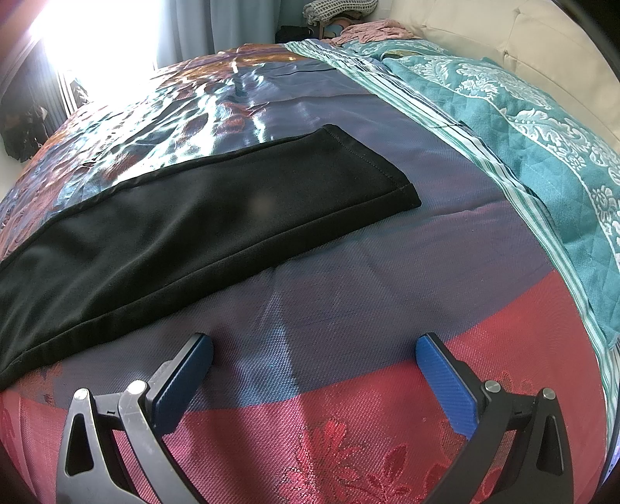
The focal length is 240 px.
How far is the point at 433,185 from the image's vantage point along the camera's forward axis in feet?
0.542

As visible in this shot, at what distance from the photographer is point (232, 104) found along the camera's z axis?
250 mm

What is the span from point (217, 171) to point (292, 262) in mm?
106

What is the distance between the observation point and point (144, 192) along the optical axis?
0.154 m

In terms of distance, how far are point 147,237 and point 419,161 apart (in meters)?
0.226

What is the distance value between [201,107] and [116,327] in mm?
310

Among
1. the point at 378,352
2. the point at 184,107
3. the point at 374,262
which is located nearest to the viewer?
the point at 378,352

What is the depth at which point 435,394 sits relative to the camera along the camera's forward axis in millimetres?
79

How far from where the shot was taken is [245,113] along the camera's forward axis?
9.15 inches

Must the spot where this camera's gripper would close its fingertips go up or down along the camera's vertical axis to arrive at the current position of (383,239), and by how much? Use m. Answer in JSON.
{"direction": "up", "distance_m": 0.051}

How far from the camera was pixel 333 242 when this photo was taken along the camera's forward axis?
132mm

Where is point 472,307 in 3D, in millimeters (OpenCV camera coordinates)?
(87, 23, 109)

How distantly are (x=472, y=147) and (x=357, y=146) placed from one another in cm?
16.2

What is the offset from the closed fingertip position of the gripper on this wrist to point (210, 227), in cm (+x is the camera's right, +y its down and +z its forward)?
(-6.4, -5.9, 0.4)

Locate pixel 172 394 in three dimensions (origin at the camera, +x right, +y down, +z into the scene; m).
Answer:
(-0.049, 0.044, 0.062)

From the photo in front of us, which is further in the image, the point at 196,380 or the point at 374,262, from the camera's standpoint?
the point at 374,262

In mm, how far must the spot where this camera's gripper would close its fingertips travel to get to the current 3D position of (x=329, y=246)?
47

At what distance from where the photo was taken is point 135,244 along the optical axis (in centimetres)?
12.8

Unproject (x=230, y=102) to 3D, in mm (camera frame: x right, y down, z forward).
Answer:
(-116, -226, 257)

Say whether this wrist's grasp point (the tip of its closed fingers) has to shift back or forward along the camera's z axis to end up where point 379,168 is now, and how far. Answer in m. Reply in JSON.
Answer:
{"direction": "forward", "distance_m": 0.035}

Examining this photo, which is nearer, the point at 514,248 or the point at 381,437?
the point at 381,437

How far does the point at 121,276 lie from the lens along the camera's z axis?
0.361 ft

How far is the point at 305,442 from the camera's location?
0.255 ft

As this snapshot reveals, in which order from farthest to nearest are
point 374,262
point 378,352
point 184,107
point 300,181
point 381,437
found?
point 184,107 > point 300,181 > point 374,262 > point 378,352 > point 381,437

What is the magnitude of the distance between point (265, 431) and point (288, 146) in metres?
0.199

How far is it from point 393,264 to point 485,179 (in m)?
0.161

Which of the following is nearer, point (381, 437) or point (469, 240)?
point (381, 437)
